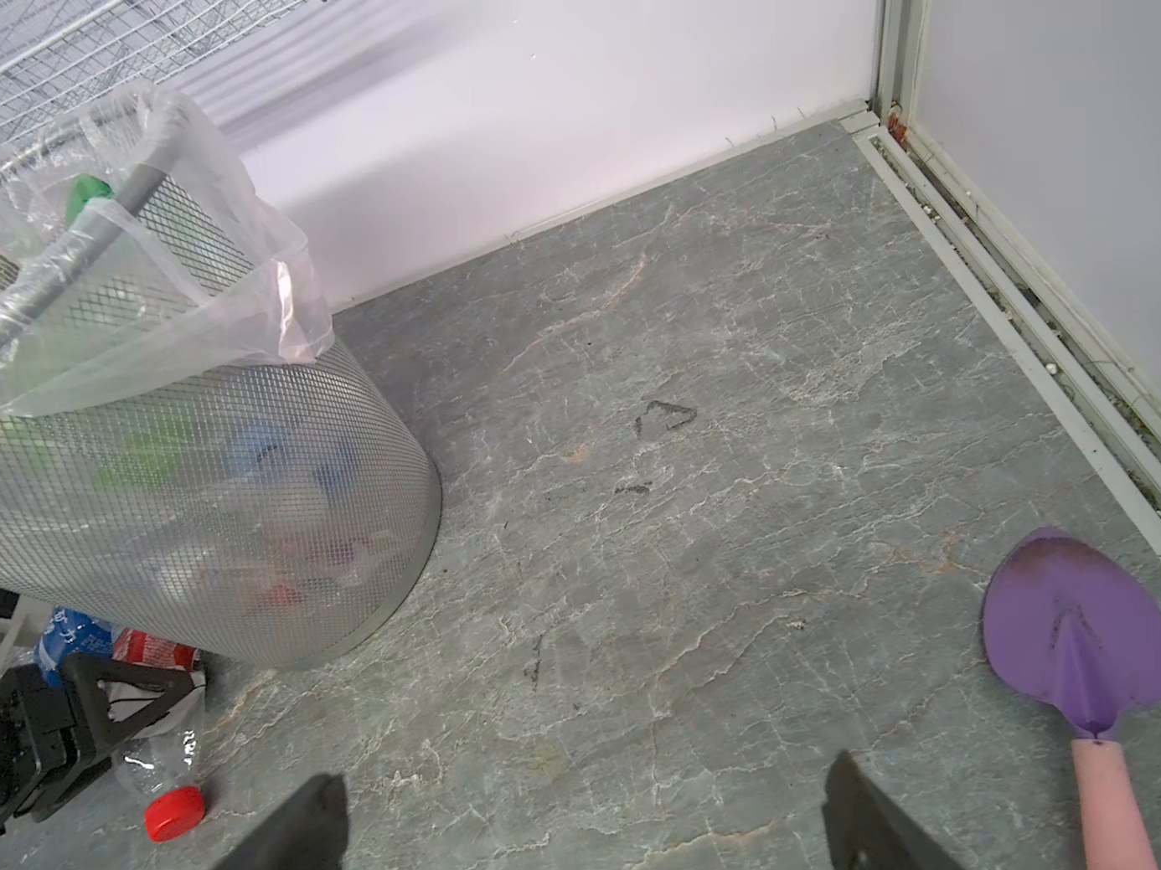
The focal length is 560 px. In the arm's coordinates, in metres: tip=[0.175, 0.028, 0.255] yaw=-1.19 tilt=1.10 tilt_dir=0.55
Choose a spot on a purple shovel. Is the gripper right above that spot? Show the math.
Purple shovel: pixel (1081, 646)
Going straight down, the gripper lands at: (737, 869)
Offset right in the image ≈ 0.174 m
Offset up in the image ≈ 0.078 m
Image right, in the arm's axes = (cos(yaw), sin(yaw)) = (cos(-1.19), sin(-1.19)) = (0.372, -0.928)
Image up, in the arm's axes = (-sin(yaw), cos(yaw)) = (0.928, 0.372)
Move = offset right × image right + offset up × image up = 0.174 × (0.372, -0.928) + 0.078 × (0.928, 0.372) = (0.137, -0.132) m
Target = tip + move = (0.175, 0.028) + (0.137, -0.132) = (0.312, -0.104) m
Length of the move = √(0.137² + (-0.132)²) = 0.190 m
Lined up (within 0.02 m)? 0.190 ≥ 0.02, so no
